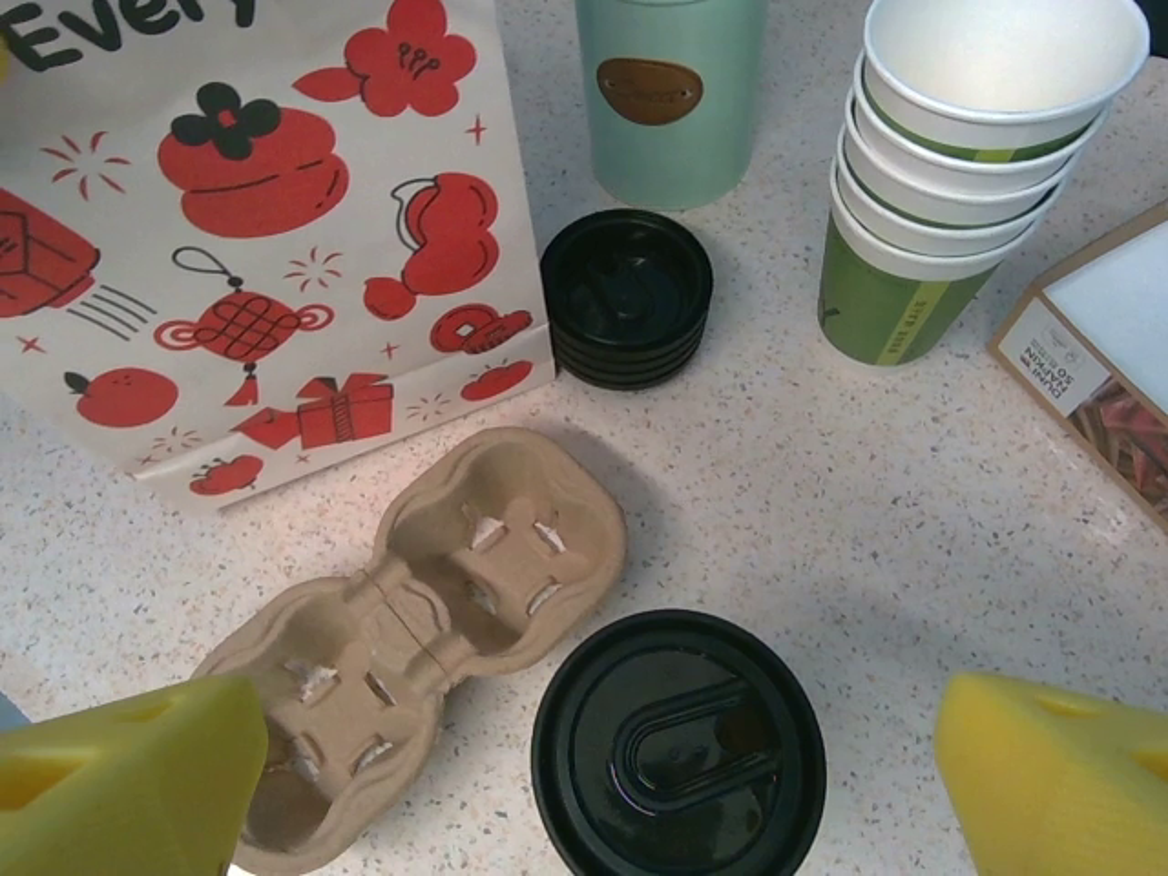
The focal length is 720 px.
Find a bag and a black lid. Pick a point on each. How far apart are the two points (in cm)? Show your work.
Bag: at (269, 272), depth ≈ 26.3 cm
Black lid: at (679, 765), depth ≈ 20.6 cm
Gap in the image plane ≈ 21.3 cm
Depth gap = 26.3 − 20.6 = 5.7 cm
Distance = √(gap in the image plane² + depth gap²) = √(21.3² + 5.7²) = 22.0 cm
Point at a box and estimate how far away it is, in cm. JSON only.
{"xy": [1081, 342], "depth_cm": 32.2}
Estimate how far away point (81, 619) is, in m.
0.374
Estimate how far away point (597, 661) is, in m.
0.222
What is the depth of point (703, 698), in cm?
21.1
